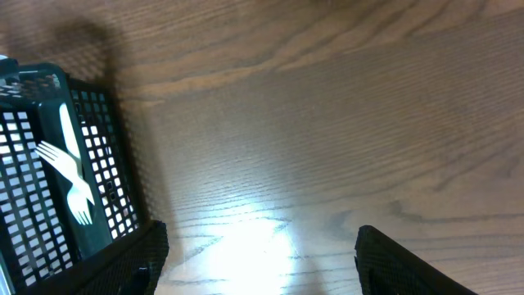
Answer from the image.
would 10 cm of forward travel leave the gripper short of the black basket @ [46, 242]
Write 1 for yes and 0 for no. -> 1
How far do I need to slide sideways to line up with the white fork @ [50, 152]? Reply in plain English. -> Lining my fingers up with the white fork @ [50, 152] takes a sideways move of 25.8 cm to the left.
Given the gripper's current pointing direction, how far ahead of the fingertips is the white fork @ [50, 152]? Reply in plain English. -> The axial distance from the jaws to the white fork @ [50, 152] is 21.6 cm.
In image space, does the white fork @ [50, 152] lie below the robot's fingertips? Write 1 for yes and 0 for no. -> 0.
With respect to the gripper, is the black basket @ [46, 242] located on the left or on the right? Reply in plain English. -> In this image, the black basket @ [46, 242] sits on the gripper's left.
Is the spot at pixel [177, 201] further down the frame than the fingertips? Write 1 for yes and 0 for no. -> 0.
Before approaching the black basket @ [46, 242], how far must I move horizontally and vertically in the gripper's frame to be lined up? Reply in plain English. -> In the tool frame, pointing the fingers straight at the black basket @ [46, 242] calls for a shift of 25.7 cm to the left and 16.5 cm down.
